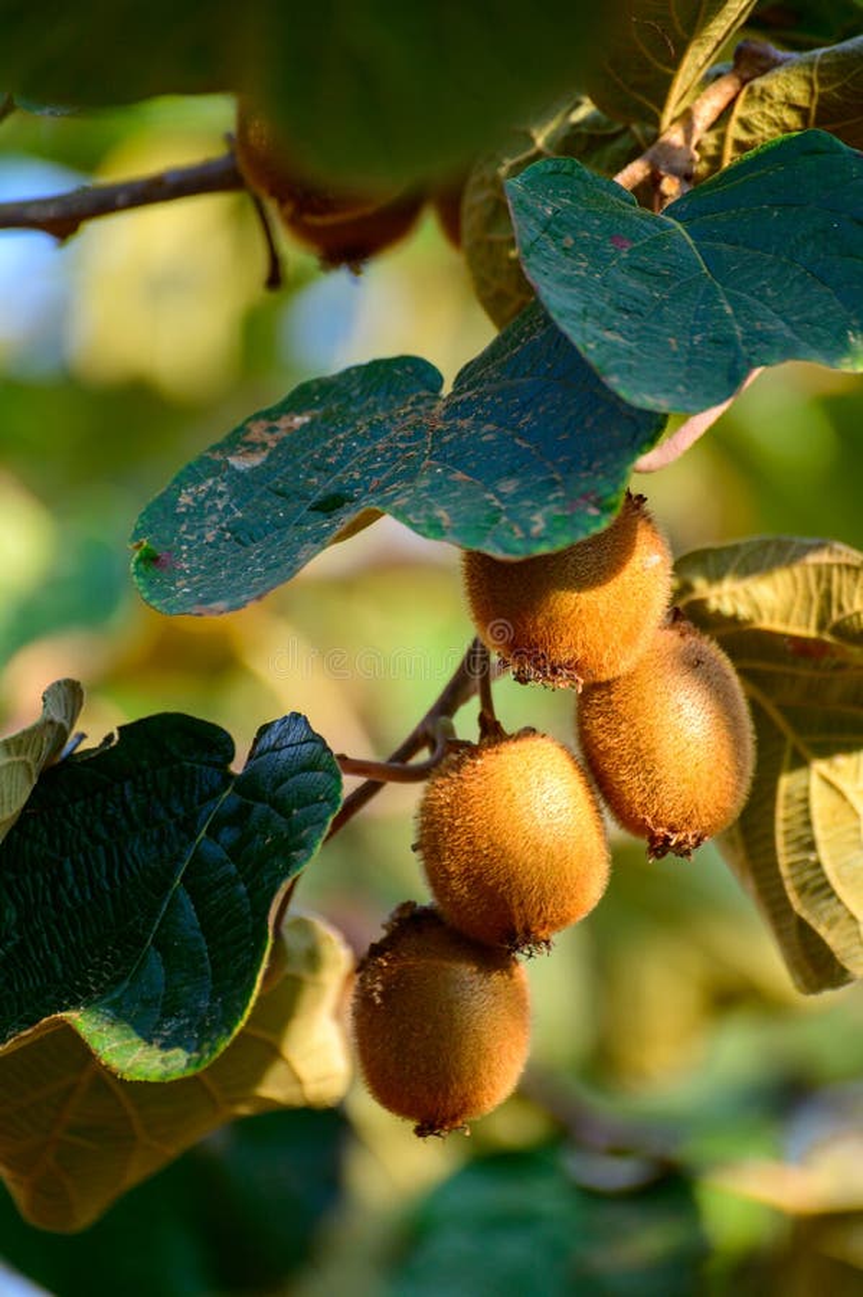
Order pixel (441, 56) and the brown stem seen at (419, 732) by distance to the camera: which is closest?
The closer one is pixel (441, 56).
Depth reading at the fuzzy brown kiwi seen at (670, 742)? No need to be exact.
Depth: 0.60 metres.
the depth at the green leaf seen at (401, 466)? No need to be exact.
0.58 metres.
distance camera pixel (274, 786)
No need to be exact.
Pixel (274, 786) sits about 0.61 metres away.
Can you tell how far the cluster of kiwi fruit seen at (548, 809) is from the camera? No need to be exact.
0.60 metres or so.
